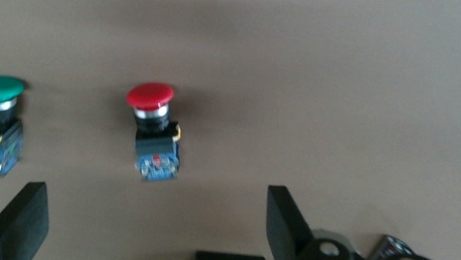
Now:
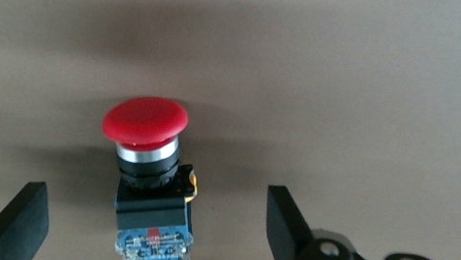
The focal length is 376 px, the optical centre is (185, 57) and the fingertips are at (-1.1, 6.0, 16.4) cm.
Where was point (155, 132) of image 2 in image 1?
[155, 101]
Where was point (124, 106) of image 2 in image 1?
[137, 87]
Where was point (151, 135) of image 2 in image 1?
[153, 103]
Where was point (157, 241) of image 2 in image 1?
[158, 162]
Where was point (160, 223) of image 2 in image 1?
[159, 151]
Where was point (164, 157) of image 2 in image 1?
[160, 115]
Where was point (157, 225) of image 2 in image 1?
[158, 153]
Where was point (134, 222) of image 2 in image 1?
[145, 151]
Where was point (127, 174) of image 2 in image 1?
[140, 124]
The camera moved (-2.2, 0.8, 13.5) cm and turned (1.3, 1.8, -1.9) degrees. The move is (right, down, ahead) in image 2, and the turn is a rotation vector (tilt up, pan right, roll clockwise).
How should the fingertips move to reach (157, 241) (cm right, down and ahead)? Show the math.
In image 1: (158, 162)
Lens distortion: small
Corrected for the turn = (158, 162) rotated by (-1.3, -1.8, 1.9) degrees = (142, 170)
Disparity in y = 170 − 241 = -71 px
Pixels from centre = 170 − 57 = 113 px
Depth = (focal length × move down − pixels from centre × move ahead) / disparity = (376 × 0.8 − 113 × 13.5) / (-71) = (300.8 − 1525.5) / (-71) = -1224.7 / (-71) = 17.2 cm
Right of the camera = (x − centre x) × depth / focal length = (157 − 185) × 17.2 / 376 = -1.3 cm
Down from the camera = (y − centre y) × depth / focal length = (241 − 57) × 17.2 / 376 = 8.4 cm
Offset = (right, down, depth) − fingertips = (-1.3, 8.4, 17.2) − (-1.1, 6.0, 16.4) = (-0.2, 2.4, 0.8) cm
Is that point where the fingertips would close? no
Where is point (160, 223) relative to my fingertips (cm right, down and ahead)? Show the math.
In image 1: (159, 151)
Lens distortion: small
Corrected for the turn = (159, 151) rotated by (-1.3, -1.8, 1.9) degrees = (144, 159)
Disparity in y = 159 − 223 = -64 px
Pixels from centre = 159 − 57 = 102 px
Depth = (focal length × move down − pixels from centre × move ahead) / disparity = (376 × 0.8 − 102 × 13.5) / (-64) = (300.8 − 1377) / (-64) = -1076.2 / (-64) = 16.8 cm
Right of the camera = (x − centre x) × depth / focal length = (160 − 185) × 16.8 / 376 = -1.1 cm
Down from the camera = (y − centre y) × depth / focal length = (223 − 57) × 16.8 / 376 = 7.4 cm
Offset = (right, down, depth) − fingertips = (-1.1, 7.4, 16.8) − (-1.1, 6.0, 16.4) = (0.0, 1.4, 0.4) cm
Is that point where the fingertips would close? maybe
